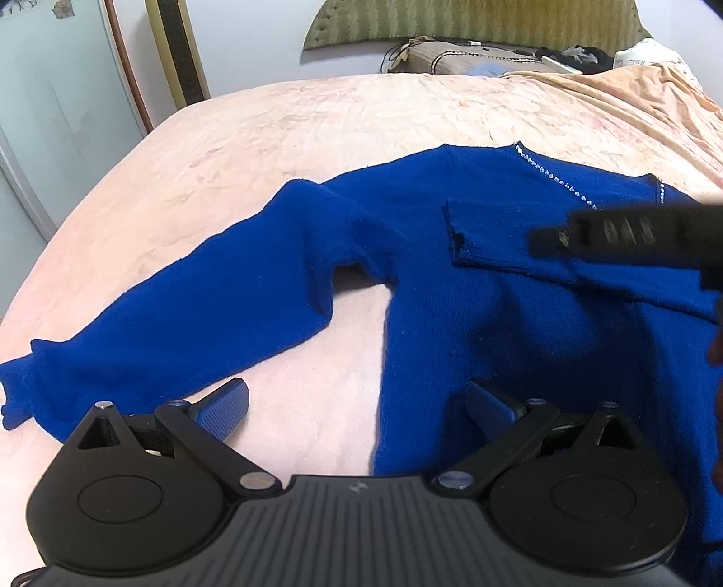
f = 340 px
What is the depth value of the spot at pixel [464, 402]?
Its depth is about 0.144 m.
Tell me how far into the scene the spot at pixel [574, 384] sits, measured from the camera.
Its depth is about 0.143 m.
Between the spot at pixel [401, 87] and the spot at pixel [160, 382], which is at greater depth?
I think the spot at pixel [401, 87].
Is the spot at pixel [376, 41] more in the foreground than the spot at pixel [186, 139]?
no
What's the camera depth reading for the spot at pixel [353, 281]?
Maybe 0.208 m.
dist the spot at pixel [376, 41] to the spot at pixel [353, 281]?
Looks like 1.329 m.
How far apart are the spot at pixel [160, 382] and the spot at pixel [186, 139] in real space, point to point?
I'd say 0.406 m.
